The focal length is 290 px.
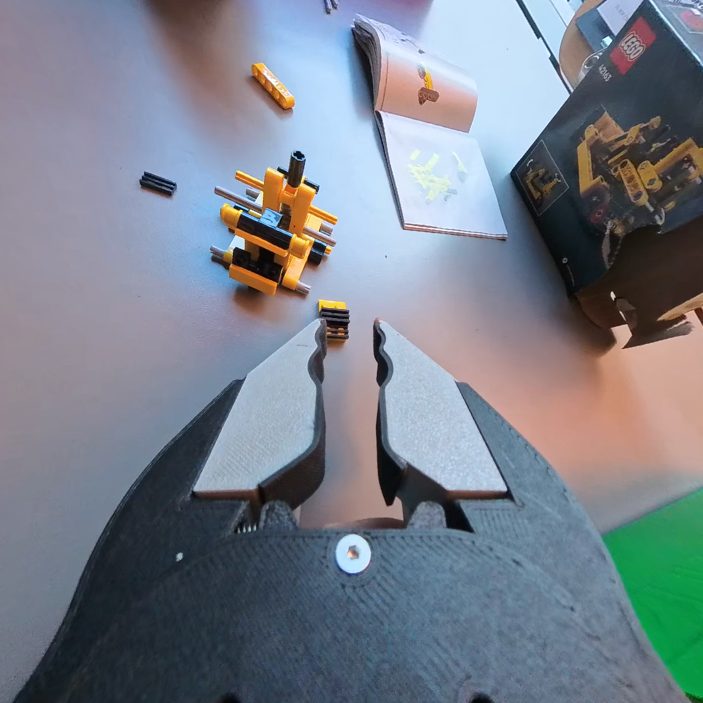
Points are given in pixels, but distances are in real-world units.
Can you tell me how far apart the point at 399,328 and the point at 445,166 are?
0.549 ft

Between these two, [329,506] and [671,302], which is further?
[671,302]

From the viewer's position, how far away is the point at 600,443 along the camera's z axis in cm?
20.9

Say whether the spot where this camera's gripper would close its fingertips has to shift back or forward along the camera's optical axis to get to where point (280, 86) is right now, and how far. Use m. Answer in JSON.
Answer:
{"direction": "forward", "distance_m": 0.061}

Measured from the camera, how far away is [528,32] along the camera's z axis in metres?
0.434

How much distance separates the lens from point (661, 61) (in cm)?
17.6

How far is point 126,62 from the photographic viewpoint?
187 mm

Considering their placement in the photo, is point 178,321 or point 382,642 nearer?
point 382,642

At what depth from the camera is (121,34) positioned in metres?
0.192

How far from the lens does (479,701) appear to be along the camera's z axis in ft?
0.123

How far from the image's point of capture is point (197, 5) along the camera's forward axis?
0.225 metres

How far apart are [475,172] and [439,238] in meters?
0.093

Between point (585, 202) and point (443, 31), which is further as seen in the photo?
point (443, 31)

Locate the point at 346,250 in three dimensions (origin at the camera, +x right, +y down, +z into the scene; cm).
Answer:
(-0.3, -6.6, 19.4)

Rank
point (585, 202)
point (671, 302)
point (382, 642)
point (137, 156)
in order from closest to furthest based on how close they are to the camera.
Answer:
point (382, 642) < point (137, 156) < point (671, 302) < point (585, 202)

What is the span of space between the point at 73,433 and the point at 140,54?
24.0 centimetres

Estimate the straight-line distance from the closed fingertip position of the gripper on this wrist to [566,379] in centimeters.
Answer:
17.7

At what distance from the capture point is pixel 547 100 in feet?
1.232

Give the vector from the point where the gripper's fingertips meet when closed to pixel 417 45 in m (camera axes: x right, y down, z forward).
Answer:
(0.059, -0.256, 0.107)

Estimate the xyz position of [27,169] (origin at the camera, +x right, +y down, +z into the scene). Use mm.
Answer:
(-161, -90, 146)

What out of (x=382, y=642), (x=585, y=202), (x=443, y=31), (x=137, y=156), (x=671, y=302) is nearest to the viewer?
(x=382, y=642)

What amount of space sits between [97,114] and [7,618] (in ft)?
0.774

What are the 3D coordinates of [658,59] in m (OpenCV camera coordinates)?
(0.184, -0.175, 0.176)

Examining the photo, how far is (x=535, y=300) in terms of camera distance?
0.238m

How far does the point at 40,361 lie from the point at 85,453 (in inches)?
1.71

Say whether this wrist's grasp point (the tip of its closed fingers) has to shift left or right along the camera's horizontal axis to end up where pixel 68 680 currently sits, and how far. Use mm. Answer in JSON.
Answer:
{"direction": "left", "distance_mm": 38}

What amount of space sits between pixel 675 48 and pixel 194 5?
32.2cm
